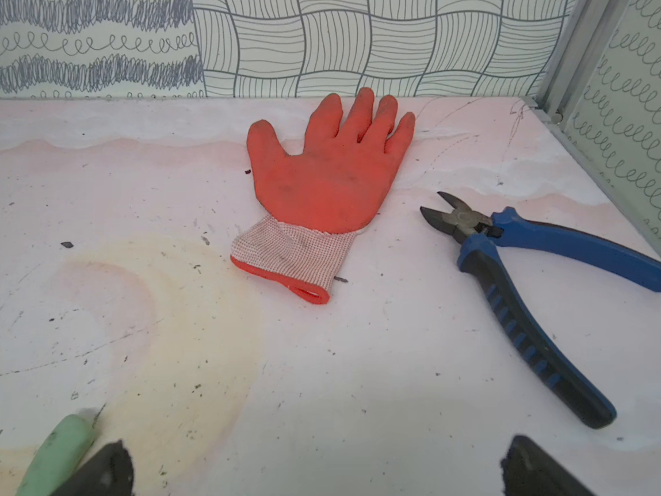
Along the viewing axis, the spot at pixel [499, 158] lies beyond the orange glove at [331, 172] by 6.1 cm.
Along the camera's viewing axis, the spot at pixel [180, 451] is 17.0 cm out.
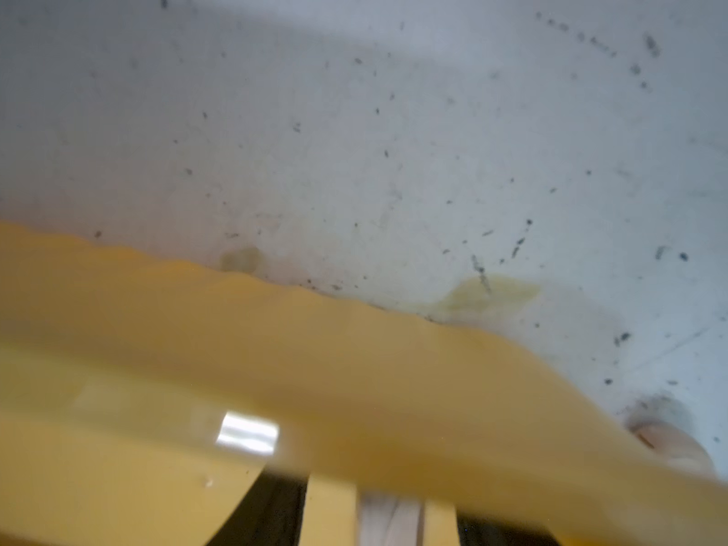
Along the camera's viewing axis, the pale handle at [390, 519] is 10.5 cm out.
